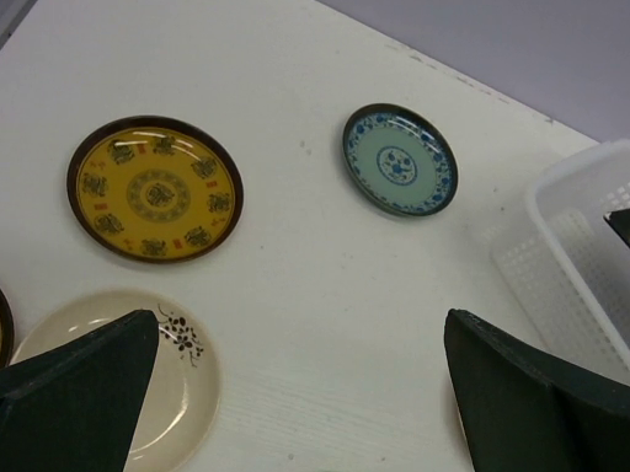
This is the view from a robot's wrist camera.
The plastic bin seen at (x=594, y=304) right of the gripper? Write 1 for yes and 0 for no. 1
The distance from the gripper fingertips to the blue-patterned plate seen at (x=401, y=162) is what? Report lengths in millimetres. Around 447 mm to the blue-patterned plate seen at (x=401, y=162).
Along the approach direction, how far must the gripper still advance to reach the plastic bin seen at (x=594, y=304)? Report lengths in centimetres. Around 16.9 cm to go.
